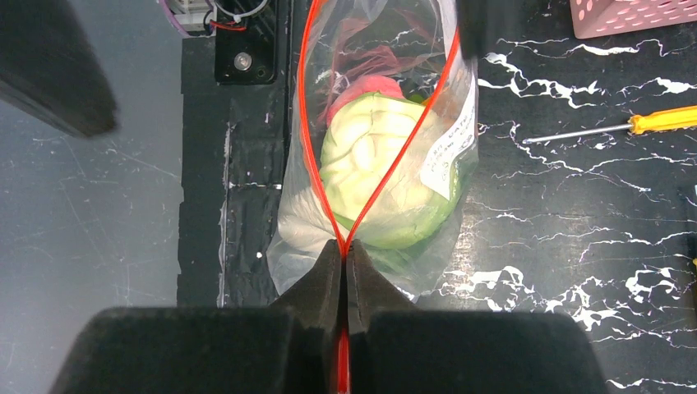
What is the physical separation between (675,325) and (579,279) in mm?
90

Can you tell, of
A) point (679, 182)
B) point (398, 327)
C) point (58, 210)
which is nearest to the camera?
point (398, 327)

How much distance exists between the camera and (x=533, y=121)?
0.348 m

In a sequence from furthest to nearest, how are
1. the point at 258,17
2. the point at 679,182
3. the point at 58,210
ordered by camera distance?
the point at 58,210, the point at 258,17, the point at 679,182

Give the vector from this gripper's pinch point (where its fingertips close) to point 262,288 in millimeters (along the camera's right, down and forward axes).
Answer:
(-92, 77, 238)

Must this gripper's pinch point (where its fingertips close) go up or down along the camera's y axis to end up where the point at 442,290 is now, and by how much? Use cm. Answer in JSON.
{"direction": "down", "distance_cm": 7.1}

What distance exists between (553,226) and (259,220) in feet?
0.985

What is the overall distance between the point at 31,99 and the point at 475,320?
9.6cm

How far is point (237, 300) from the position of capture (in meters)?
0.390

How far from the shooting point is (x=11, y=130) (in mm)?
437

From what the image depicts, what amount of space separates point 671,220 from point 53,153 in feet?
2.205

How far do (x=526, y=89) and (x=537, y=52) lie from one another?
0.123 ft

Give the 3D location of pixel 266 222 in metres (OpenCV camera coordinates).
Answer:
(-0.090, 0.023, 0.390)

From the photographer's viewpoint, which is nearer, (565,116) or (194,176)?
(565,116)

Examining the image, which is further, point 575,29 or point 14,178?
point 14,178

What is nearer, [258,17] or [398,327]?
[398,327]

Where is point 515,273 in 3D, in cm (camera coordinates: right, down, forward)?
(16.3, 7.2, 34.7)

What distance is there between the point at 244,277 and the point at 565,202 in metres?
0.338

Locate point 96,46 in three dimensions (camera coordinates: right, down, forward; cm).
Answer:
(-30.3, -18.6, 42.3)

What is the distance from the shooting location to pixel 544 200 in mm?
345

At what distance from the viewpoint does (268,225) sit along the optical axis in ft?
1.277

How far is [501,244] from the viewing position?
0.350 metres

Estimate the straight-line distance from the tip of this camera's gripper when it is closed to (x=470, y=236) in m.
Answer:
0.240

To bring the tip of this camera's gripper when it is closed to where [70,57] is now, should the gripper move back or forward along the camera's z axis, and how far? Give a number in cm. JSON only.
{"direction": "back", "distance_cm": 6.5}

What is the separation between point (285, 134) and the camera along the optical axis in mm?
393

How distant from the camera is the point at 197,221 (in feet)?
1.302

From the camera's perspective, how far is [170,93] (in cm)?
40.6
